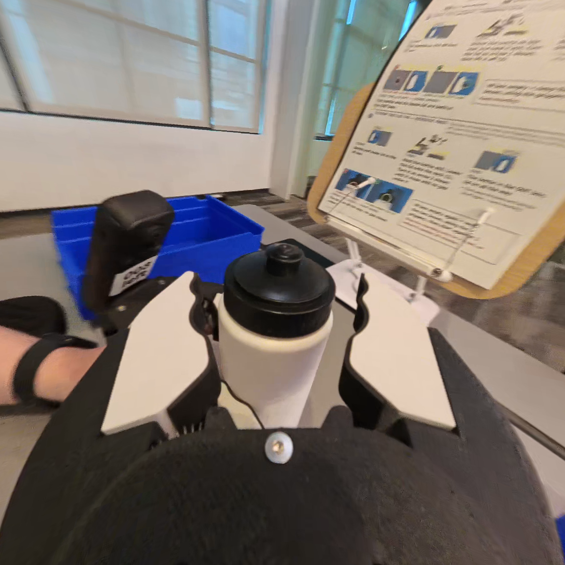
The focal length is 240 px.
- farther target (the spot at (x=358, y=223), the spot at (x=332, y=389)): the spot at (x=358, y=223)
- the spot at (x=308, y=203) z-depth: 18.2 inches
- camera proximity the spot at (x=171, y=323) vs the spot at (x=27, y=394): the spot at (x=171, y=323)
- the spot at (x=145, y=145) distance from viewpoint: 93.4 inches
